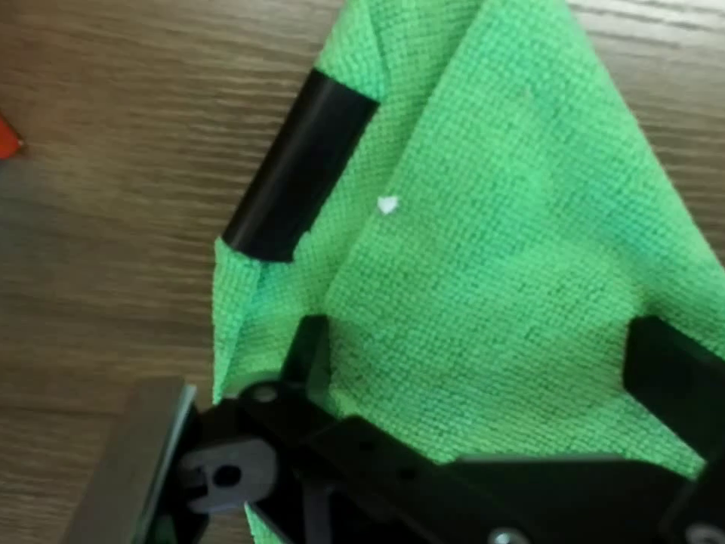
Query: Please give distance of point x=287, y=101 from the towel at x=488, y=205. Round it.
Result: I get 6 cm.
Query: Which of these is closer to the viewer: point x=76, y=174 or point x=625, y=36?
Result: That would be point x=625, y=36.
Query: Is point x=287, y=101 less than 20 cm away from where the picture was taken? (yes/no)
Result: yes
